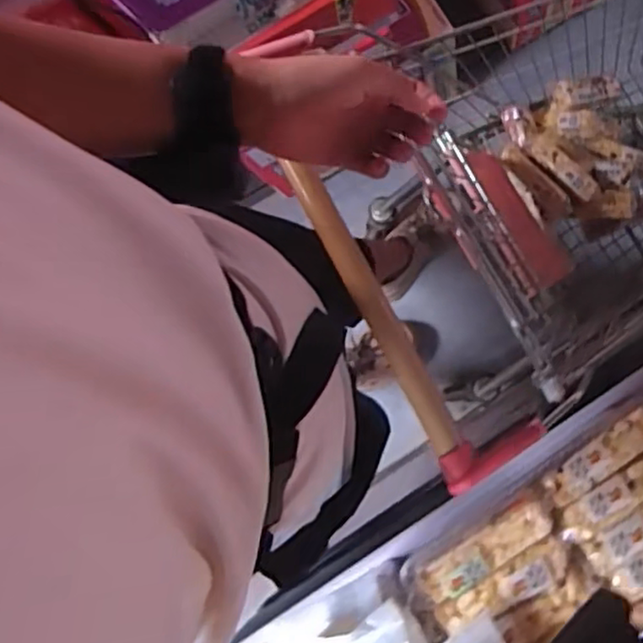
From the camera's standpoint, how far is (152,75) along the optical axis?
43.5 centimetres

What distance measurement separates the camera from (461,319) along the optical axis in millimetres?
1469

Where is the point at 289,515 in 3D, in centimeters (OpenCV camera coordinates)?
(-1.0, 11.5, 45.4)

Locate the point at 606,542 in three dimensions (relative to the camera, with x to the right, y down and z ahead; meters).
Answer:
(0.262, 0.197, 0.583)

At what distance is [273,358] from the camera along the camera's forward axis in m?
0.43

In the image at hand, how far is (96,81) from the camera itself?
434 mm

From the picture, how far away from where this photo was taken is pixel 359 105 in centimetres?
44.5

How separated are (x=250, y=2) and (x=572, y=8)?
1046 mm

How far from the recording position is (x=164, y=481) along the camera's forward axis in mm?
317

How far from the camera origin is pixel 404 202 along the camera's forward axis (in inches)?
55.52

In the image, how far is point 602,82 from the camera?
968 mm

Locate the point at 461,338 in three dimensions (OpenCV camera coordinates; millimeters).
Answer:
(331, 33, 1476)

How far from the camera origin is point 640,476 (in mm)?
578
